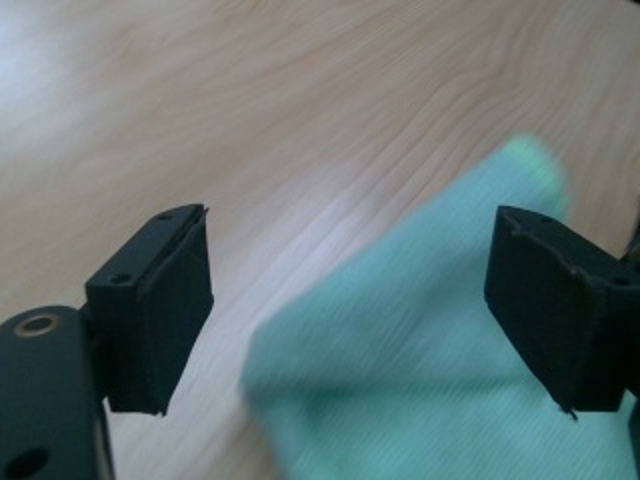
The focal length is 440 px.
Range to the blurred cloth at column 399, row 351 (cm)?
Approximately 17.5 cm.
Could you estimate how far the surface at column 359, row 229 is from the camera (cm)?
Approximately 21.0 cm.
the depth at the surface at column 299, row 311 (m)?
Approximately 0.179 m.
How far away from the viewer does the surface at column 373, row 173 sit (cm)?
Approximately 23.1 cm.
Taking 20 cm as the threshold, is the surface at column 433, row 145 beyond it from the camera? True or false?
True.
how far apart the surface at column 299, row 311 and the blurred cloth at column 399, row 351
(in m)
Approximately 0.044 m.
